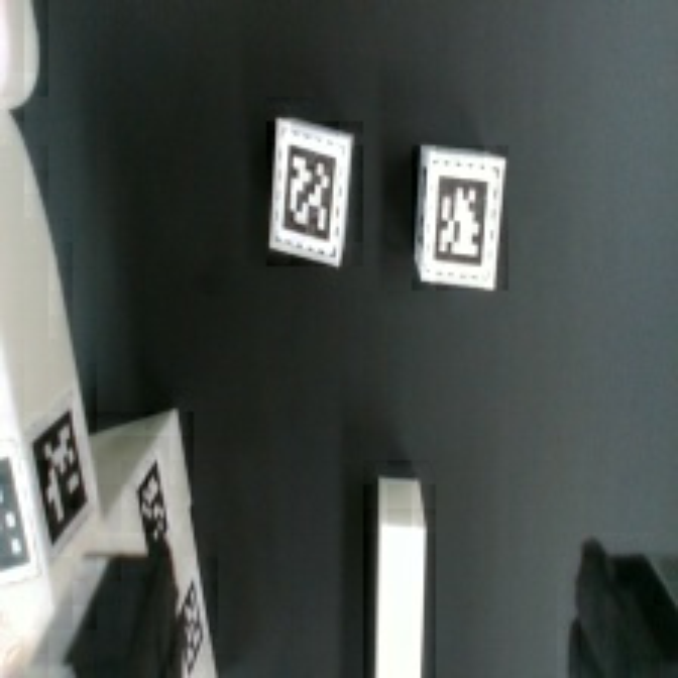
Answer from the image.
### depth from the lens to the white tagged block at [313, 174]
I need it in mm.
About 200 millimetres.

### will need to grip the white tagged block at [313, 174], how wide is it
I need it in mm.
About 31 millimetres.

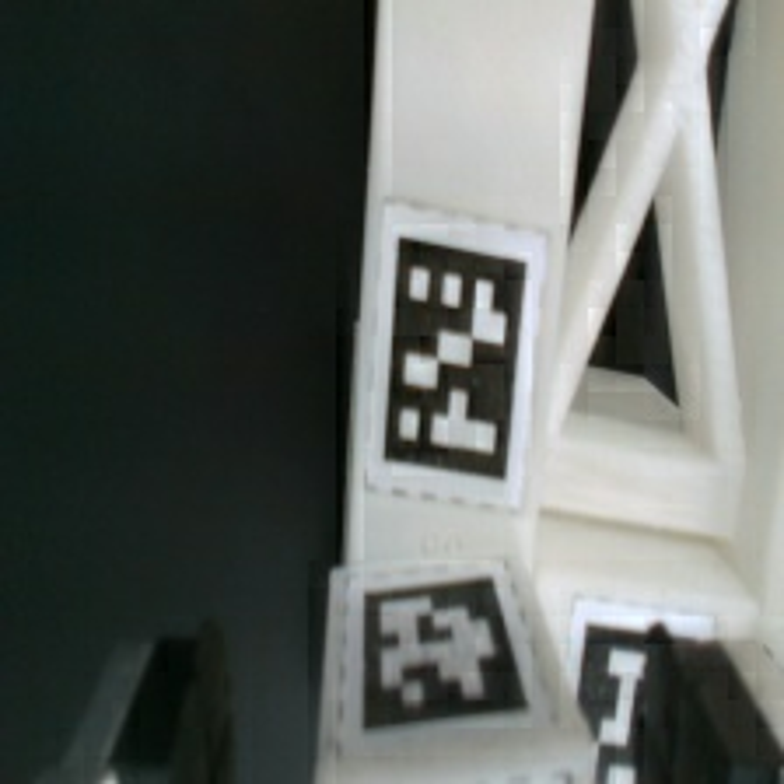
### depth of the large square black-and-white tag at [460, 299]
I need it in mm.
About 82 millimetres.

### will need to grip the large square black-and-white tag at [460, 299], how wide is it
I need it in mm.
About 23 millimetres.

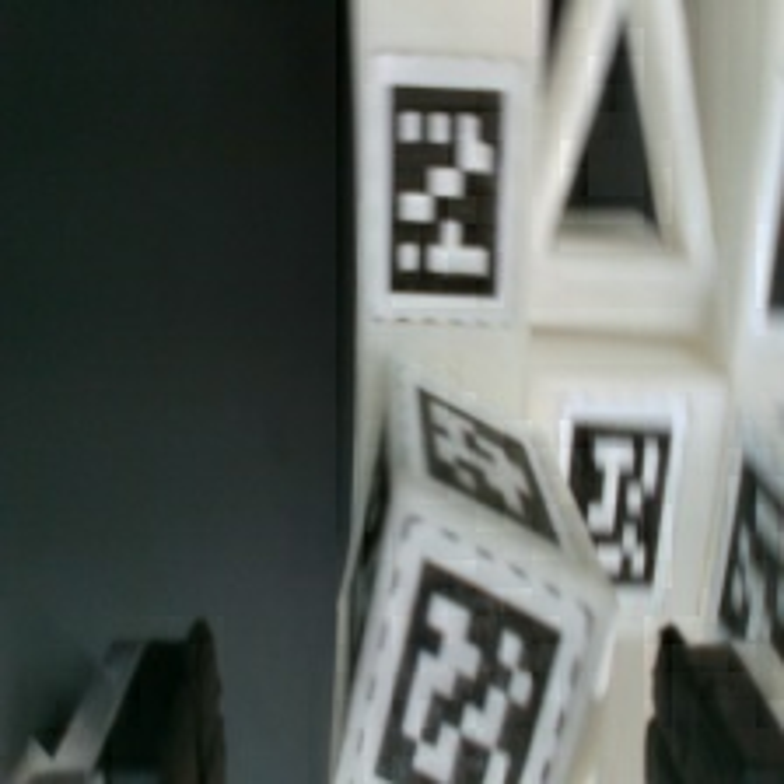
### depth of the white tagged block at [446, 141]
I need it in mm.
About 92 millimetres.

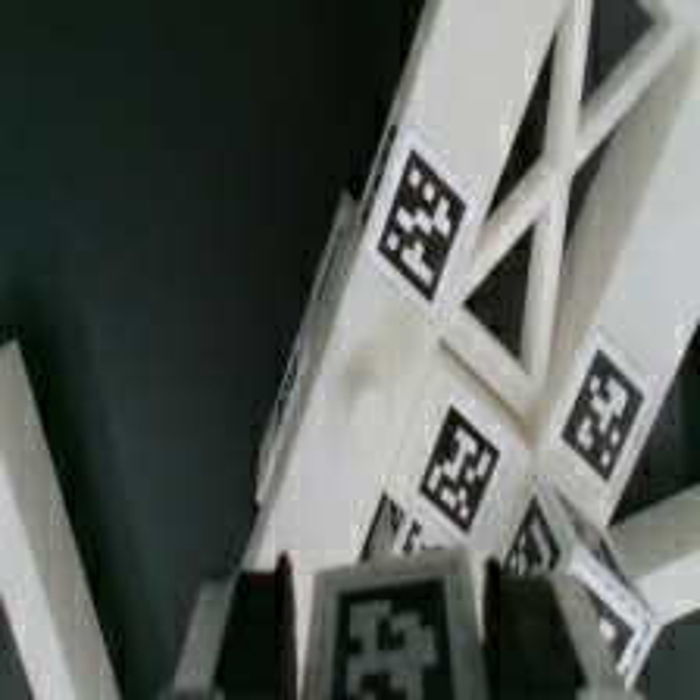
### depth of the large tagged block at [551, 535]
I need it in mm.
About 145 millimetres.

